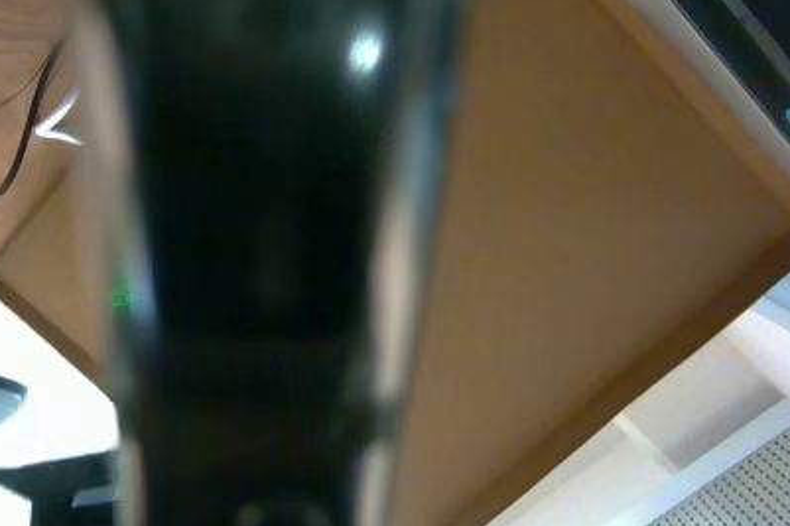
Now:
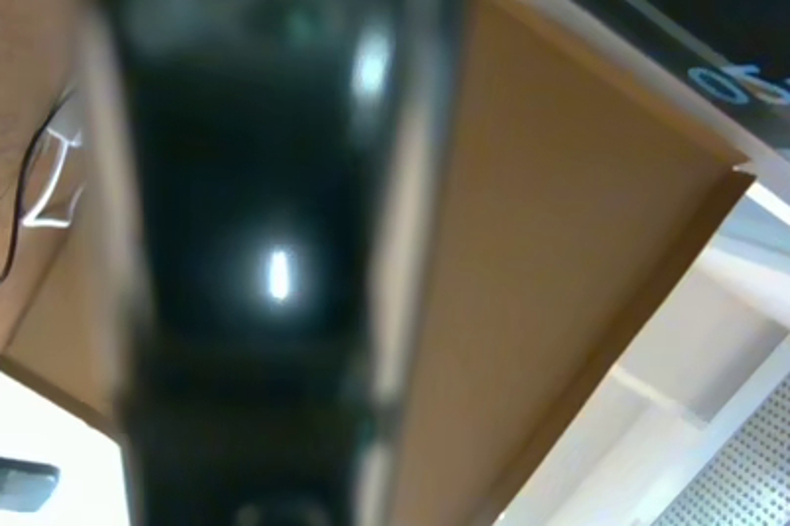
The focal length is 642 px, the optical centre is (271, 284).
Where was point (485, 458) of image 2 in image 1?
[471, 473]
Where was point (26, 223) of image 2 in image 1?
[39, 133]
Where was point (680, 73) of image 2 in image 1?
[775, 112]
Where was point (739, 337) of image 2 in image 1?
[732, 393]
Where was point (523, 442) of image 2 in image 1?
[513, 465]
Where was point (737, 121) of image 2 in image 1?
out of view
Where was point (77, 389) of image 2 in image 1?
[62, 321]
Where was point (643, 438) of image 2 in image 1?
[612, 471]
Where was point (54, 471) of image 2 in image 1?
[21, 390]
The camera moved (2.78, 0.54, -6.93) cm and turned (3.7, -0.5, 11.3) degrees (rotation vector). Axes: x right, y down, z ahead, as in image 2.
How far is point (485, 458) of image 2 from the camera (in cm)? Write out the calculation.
Match in image 1: (471, 473)
Lens distortion: small
With the camera's turn undone = (471, 473) rotated by (-3.7, 0.5, -11.3) degrees = (519, 475)
Disparity in x = 519 − 485 = 34 px
Pixels from centre = 519 − 271 = 248 px
Depth = (focal length × move right − pixels from centre × move ahead) ÷ disparity = (642 × 2.78 − 248 × (-6.93)) ÷ 34 = (1784.76 − (-1718.64)) ÷ 34 = 3503.4 ÷ 34 = 103.0 cm
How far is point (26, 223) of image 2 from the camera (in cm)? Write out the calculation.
Match in image 1: (39, 133)
Lens distortion: small
With the camera's turn undone = (39, 133) rotated by (-3.7, 0.5, -11.3) degrees = (27, 223)
Disparity in x = 27 − 26 = 1 px, too small to triangulate
Depth by eye ≈ 58.7 cm
